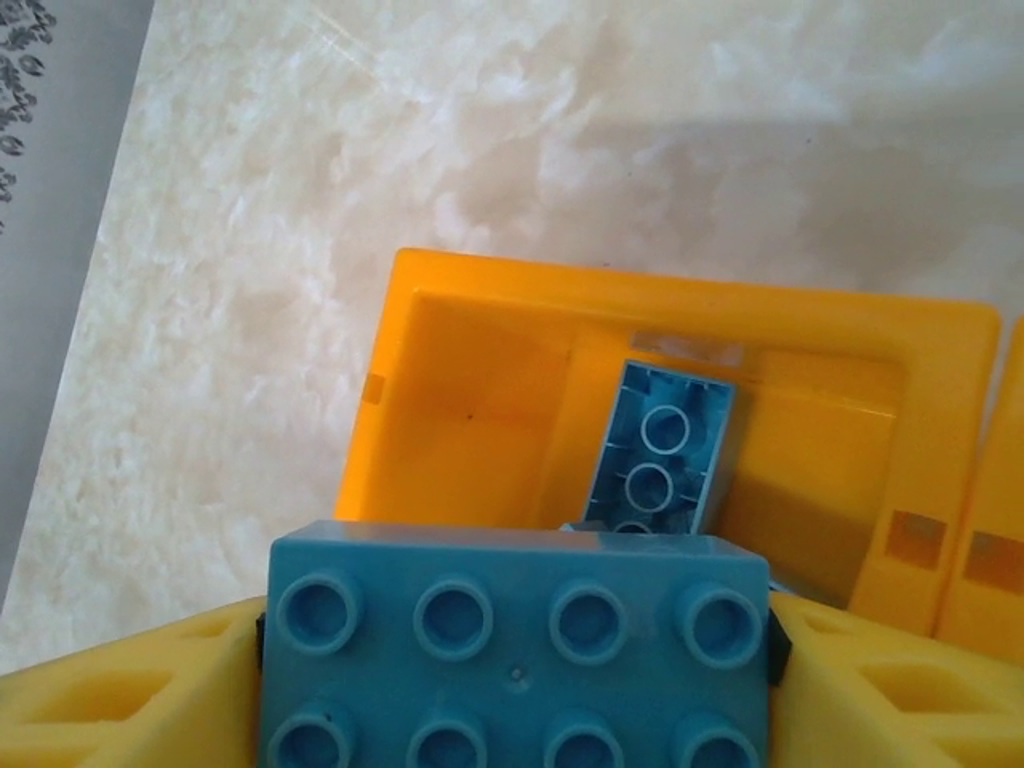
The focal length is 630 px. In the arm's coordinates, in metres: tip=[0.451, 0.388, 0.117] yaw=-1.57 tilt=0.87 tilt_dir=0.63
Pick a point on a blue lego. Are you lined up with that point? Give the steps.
Blue lego: at (663, 472)
Where the gripper would land if it went straight down: (516, 628)
Gap right in the image ≈ -0.006 m (measured in the arm's xy plane; from this camera angle, the point appears right of the landing spot)
Gap up in the image ≈ 0.028 m
Image right, in the arm's axes = (cos(yaw), sin(yaw)) = (cos(-1.57), sin(-1.57)) = (0.001, -1.000)
Image up, in the arm's axes = (-sin(yaw), cos(yaw)) = (1.000, 0.001)
Move = gap right · image right + gap up · image up = -0.006 · (0.001, -1.000) + 0.028 · (1.000, 0.001) = (0.028, 0.006) m
Target = tip + move = (0.451, 0.388) + (0.028, 0.006) = (0.479, 0.394) m
Length of the move = √(0.028² + 0.006²) = 0.029 m
Lined up (within 0.02 m)? 0.029 ≥ 0.02, so no
